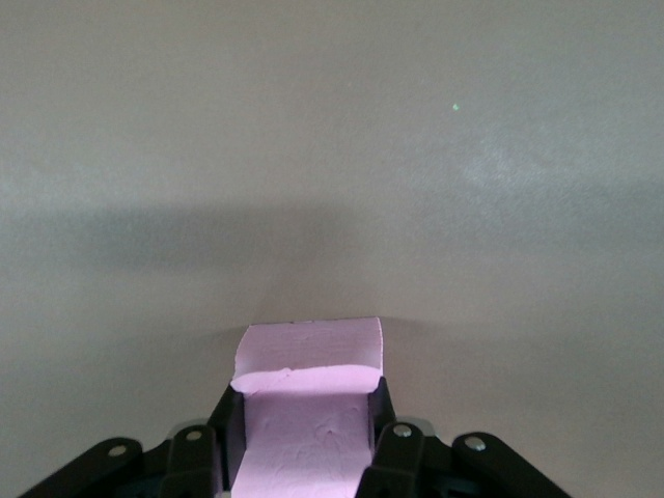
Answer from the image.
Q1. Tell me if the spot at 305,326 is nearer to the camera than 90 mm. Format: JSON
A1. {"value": false}

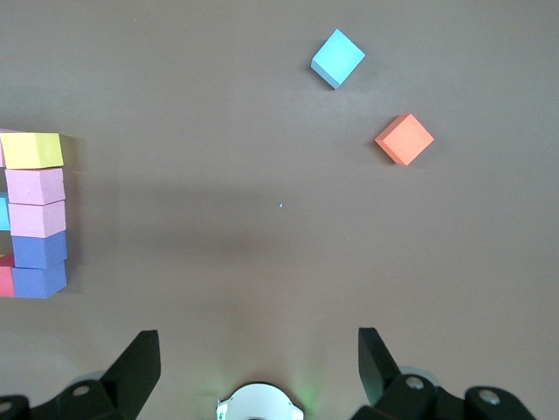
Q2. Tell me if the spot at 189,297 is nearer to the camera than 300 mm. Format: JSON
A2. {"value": false}

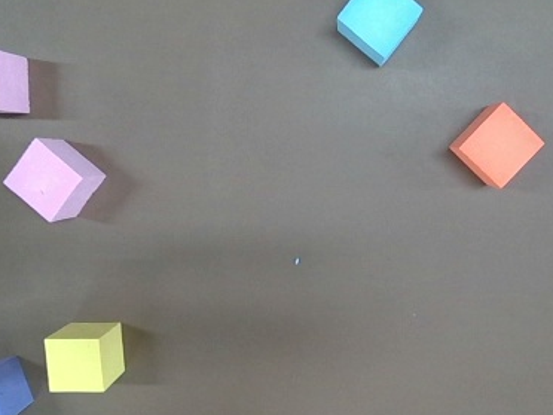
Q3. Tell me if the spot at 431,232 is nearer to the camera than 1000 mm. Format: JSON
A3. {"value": true}

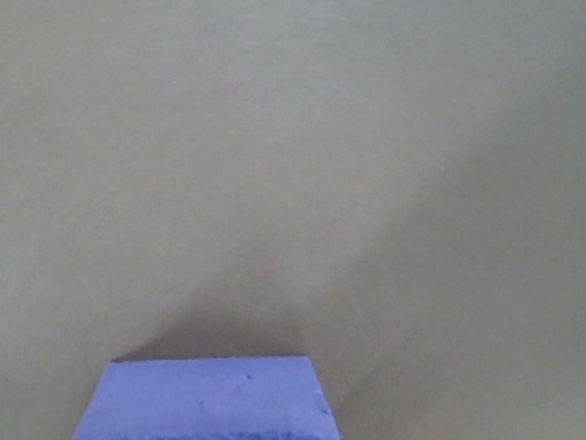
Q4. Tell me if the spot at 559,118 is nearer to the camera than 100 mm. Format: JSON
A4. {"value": false}

